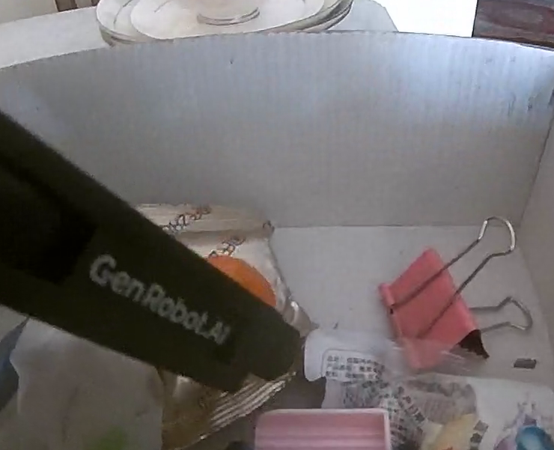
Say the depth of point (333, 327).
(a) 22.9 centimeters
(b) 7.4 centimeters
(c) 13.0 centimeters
a

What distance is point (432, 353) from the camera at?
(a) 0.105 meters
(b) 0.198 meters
b

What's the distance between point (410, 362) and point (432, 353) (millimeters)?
9 millimeters

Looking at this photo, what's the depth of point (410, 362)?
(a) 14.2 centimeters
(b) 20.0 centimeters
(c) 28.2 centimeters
b

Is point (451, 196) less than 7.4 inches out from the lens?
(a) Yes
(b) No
b

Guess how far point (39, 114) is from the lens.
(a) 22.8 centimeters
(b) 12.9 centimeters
a

